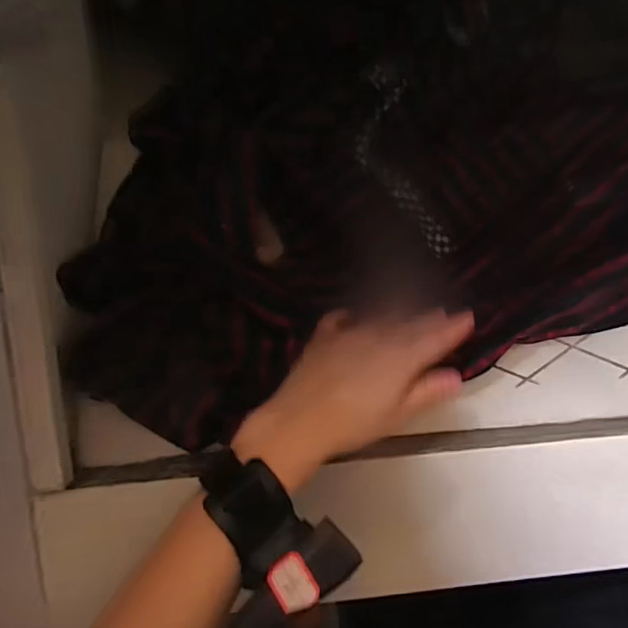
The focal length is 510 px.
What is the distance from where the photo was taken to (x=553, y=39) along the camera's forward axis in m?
0.449

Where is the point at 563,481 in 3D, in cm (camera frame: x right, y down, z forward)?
(18.9, 12.4, 36.0)

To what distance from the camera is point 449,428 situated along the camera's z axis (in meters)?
0.400

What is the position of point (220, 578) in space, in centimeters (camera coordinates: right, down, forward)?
(-4.2, 13.6, 28.8)

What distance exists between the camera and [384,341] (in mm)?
346

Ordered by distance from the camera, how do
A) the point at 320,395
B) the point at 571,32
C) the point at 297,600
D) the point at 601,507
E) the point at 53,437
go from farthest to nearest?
the point at 571,32, the point at 53,437, the point at 601,507, the point at 320,395, the point at 297,600

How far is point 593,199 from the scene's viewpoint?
16.38 inches

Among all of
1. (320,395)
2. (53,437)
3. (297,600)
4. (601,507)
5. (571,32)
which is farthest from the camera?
(571,32)

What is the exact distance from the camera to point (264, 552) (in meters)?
0.289

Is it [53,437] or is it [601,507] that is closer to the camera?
[601,507]

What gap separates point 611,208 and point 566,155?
64 mm

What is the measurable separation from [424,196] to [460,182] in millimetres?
38

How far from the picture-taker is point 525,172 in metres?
0.435

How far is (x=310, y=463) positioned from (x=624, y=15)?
19.79 inches

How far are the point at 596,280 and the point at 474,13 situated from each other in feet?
0.924

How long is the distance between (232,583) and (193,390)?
0.144 metres

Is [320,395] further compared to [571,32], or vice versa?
[571,32]

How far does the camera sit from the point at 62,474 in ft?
1.334

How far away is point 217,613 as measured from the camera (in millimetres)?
284

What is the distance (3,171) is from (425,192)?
12.24 inches

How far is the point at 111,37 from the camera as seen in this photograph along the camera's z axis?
488 millimetres

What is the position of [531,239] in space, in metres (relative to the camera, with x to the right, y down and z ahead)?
(0.196, -0.066, 0.417)

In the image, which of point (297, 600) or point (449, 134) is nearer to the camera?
point (297, 600)
